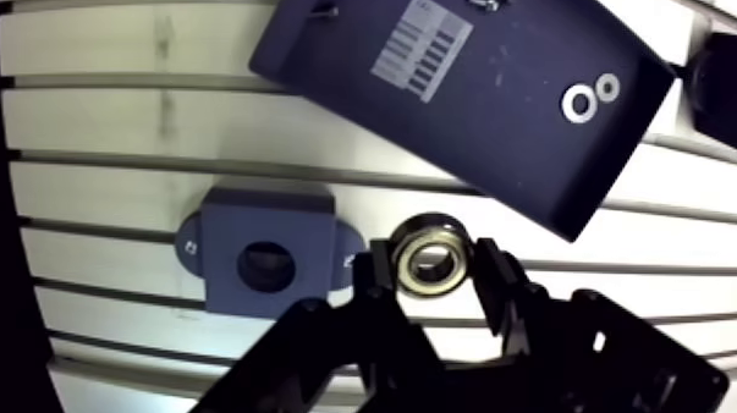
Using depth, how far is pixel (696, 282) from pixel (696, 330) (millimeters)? Around 61 mm.
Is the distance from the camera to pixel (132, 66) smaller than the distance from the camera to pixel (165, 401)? Yep.
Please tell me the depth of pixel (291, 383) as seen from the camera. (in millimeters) Around 108 mm.
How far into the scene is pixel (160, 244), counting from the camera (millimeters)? Around 280 mm.
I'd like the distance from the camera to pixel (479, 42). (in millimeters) Around 239 mm.
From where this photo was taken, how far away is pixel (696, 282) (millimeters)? Around 328 mm.
